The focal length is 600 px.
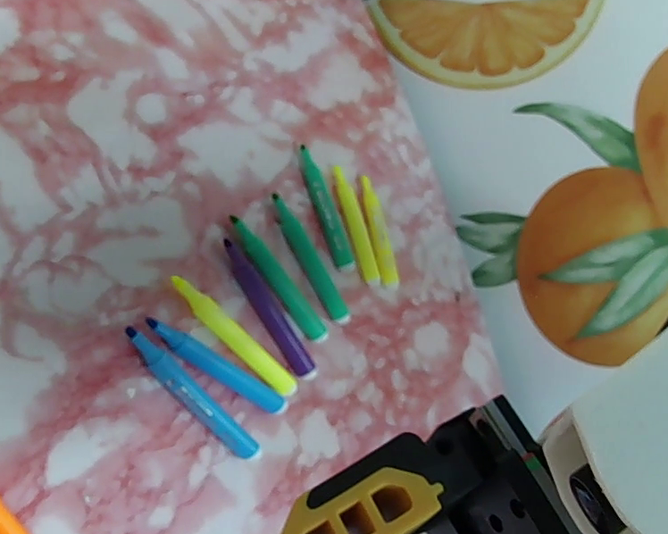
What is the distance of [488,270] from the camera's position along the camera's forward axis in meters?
0.833

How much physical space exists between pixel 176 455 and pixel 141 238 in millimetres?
138

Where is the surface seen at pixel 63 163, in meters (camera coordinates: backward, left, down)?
(-0.339, 0.163, -0.065)

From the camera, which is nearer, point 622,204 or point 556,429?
point 556,429

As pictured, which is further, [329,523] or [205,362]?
[205,362]

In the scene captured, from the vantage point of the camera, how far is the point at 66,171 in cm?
33.8

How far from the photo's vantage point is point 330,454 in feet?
1.508

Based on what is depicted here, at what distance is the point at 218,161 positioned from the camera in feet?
1.501

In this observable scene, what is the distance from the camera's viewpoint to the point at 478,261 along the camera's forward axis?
841 millimetres

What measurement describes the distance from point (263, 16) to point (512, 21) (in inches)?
14.70

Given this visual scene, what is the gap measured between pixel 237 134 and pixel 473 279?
0.473 metres

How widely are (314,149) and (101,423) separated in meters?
0.354

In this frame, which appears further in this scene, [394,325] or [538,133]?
[538,133]

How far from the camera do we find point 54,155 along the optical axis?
334 mm

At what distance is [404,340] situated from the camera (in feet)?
1.994

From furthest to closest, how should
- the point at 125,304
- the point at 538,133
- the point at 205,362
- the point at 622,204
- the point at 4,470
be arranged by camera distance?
the point at 538,133
the point at 622,204
the point at 205,362
the point at 125,304
the point at 4,470

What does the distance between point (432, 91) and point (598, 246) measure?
316mm

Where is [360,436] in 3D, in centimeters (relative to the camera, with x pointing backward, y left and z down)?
(-49.9, -2.4, 14.2)

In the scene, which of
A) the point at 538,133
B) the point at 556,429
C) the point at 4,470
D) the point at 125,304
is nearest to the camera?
the point at 556,429

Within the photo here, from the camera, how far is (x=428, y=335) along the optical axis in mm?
656

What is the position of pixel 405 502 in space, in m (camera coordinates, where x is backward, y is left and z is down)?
(-0.165, -0.022, 0.067)

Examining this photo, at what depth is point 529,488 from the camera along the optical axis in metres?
0.160

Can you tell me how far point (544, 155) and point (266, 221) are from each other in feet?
1.509
